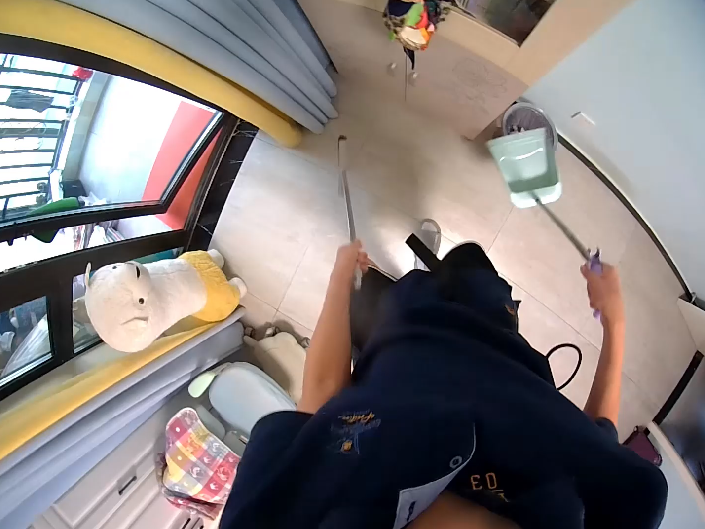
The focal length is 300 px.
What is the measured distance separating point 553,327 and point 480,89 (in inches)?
48.64

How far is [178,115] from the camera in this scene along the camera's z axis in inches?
59.14

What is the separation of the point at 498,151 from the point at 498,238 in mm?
472

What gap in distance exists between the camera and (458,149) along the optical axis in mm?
1245

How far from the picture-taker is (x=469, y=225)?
4.370ft

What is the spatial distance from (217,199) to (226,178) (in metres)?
0.13

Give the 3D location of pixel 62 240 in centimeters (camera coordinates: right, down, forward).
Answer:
(-230.9, -24.7, 158.3)

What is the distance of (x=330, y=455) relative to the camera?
241 millimetres

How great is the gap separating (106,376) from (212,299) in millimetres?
610

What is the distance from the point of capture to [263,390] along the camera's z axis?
45.40 inches

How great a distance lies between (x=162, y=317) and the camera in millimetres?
892

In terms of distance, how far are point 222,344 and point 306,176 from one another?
3.197 feet

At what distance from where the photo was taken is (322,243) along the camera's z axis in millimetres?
1572

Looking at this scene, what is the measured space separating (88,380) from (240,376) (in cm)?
65.7

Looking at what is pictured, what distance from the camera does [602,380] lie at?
0.32 meters

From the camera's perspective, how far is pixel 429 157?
129.4cm

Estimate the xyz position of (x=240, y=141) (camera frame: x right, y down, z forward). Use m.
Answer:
(-0.609, -0.691, 1.500)

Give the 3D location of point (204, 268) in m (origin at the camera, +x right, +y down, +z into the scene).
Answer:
(-0.663, 0.013, 1.253)
